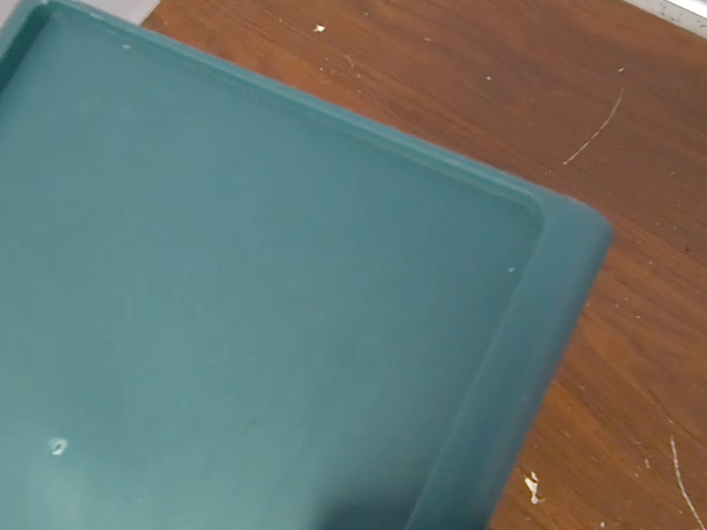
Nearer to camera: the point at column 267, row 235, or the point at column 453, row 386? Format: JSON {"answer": "point at column 453, row 386"}
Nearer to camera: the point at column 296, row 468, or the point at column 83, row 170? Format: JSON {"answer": "point at column 296, row 468"}
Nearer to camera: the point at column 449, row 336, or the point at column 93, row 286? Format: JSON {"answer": "point at column 449, row 336"}
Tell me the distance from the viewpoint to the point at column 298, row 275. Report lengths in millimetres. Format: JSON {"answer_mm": 121}
